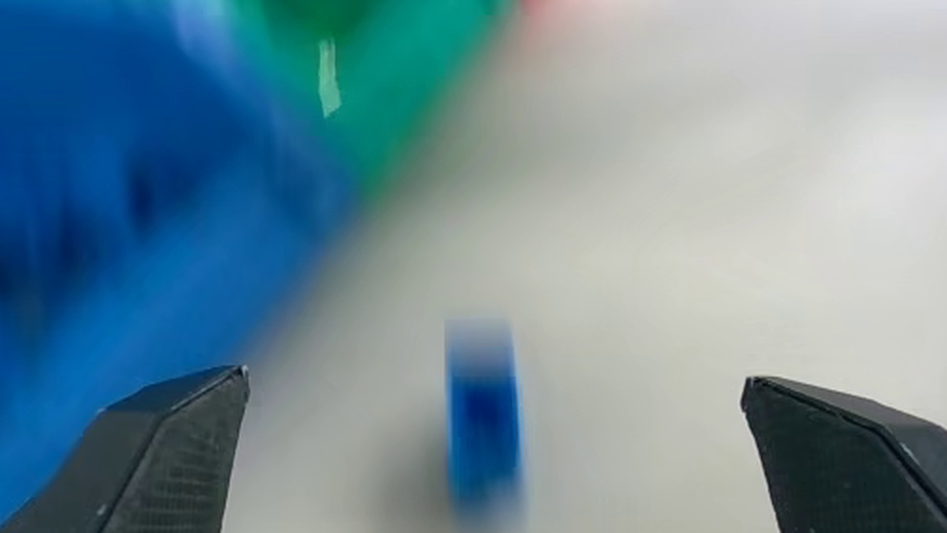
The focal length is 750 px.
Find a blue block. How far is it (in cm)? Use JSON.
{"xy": [482, 407], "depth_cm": 16.8}
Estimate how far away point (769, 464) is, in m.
0.097
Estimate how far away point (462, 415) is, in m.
0.167
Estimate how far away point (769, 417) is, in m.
0.097
